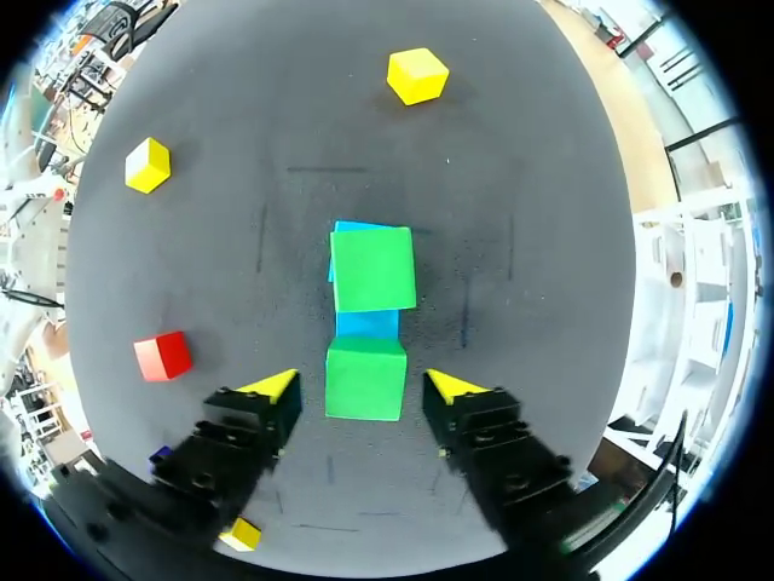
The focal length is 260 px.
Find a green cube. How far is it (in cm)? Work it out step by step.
Position in the image: (371, 259)
Endpoints: (333, 272), (414, 267)
Size in the image = √((414 − 333)² + (272 − 267)²) = 81 px
Actual size ≈ 2.9 cm
Distance = focal length × actual size ÷ size in the image = 260 × 2.9 ÷ 81 = 9.3 cm
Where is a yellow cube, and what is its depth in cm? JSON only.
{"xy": [417, 75], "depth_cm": 12.0}
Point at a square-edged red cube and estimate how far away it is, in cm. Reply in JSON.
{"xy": [162, 356], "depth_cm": 11.9}
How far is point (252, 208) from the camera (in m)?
0.15
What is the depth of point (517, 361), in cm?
14.6
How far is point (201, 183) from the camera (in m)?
0.15
